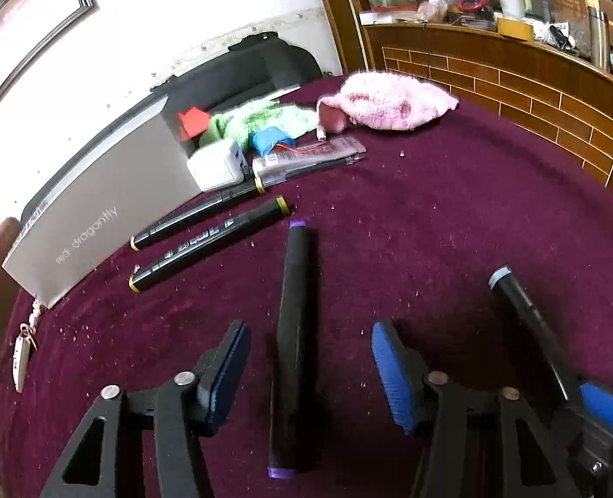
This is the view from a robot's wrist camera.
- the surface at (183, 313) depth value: 16.4 cm.
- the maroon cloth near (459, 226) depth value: 14.9 cm.
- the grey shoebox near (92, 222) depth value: 20.6 cm.
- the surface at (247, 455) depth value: 9.7 cm.
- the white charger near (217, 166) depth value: 22.4 cm.
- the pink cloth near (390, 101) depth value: 22.4 cm.
